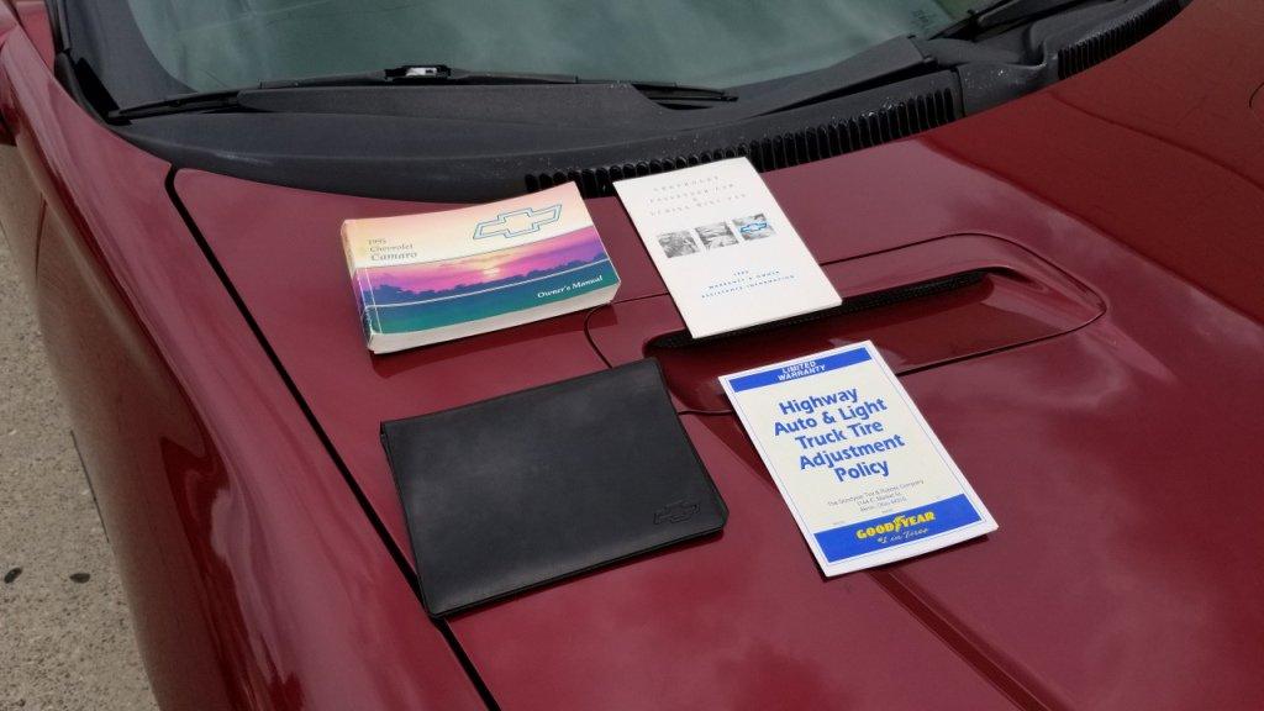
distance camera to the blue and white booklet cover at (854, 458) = 1.4 m.
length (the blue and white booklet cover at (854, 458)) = 0.2 m.
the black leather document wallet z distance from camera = 1.3 m.
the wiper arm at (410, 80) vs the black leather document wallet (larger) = The wiper arm.
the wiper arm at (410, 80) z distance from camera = 1.6 m.
